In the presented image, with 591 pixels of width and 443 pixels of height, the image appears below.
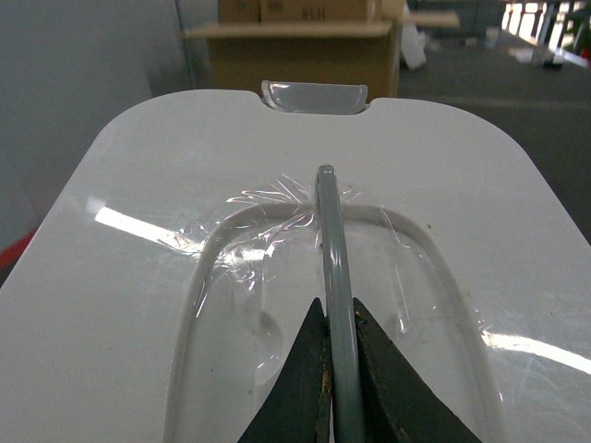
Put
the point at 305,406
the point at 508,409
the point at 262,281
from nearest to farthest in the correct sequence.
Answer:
the point at 305,406 → the point at 508,409 → the point at 262,281

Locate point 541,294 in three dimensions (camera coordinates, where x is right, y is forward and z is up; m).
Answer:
(0.088, 0.136, -0.024)

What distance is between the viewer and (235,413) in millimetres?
110

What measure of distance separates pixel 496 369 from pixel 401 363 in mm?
62

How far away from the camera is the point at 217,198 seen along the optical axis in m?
0.163

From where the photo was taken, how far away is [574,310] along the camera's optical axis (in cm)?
13.2

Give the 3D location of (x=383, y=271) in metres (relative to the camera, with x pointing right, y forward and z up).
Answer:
(0.032, 0.143, -0.016)

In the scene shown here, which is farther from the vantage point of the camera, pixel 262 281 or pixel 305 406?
pixel 262 281

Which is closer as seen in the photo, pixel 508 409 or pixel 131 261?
pixel 508 409

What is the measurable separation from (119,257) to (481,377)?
0.436 ft

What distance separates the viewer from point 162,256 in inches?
5.61

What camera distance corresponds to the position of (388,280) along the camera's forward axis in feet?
0.462

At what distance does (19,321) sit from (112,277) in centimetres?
3.2

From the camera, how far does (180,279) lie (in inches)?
5.32

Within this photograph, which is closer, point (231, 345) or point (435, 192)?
point (231, 345)

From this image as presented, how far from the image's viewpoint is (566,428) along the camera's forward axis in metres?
0.104

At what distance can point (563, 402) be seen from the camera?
10.9cm

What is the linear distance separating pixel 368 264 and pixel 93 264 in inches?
4.12

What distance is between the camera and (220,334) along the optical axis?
125mm

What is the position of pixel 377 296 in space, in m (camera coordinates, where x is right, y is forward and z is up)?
(0.028, 0.136, -0.024)

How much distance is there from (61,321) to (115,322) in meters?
0.019

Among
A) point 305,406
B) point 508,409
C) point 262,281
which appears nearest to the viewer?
point 305,406

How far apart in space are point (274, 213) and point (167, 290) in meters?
0.053
